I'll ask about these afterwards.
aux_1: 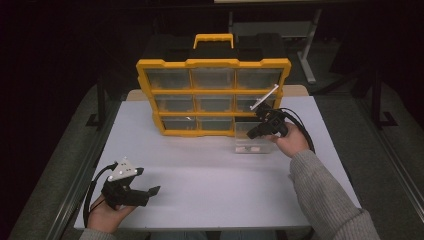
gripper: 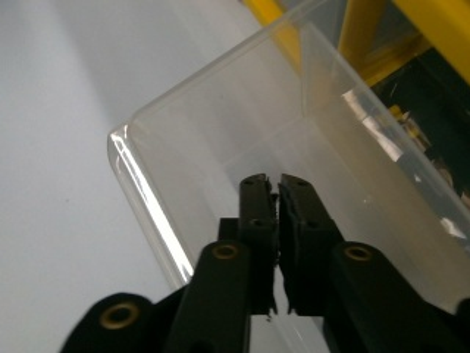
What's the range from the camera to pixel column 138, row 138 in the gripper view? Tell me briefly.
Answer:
Close to 10.6 centimetres.
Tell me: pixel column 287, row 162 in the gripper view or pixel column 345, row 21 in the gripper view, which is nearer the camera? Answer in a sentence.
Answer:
Pixel column 345, row 21 in the gripper view is closest.
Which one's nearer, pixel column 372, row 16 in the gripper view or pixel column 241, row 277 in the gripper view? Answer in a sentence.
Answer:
Pixel column 241, row 277 in the gripper view is nearer the lens.
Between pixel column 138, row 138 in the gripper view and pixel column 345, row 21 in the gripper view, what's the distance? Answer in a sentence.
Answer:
I'd say 9.0 centimetres.
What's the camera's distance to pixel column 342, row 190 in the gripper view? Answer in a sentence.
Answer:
I'd estimate 18.5 centimetres.
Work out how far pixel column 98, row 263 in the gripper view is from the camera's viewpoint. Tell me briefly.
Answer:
Estimated at 20.4 centimetres.
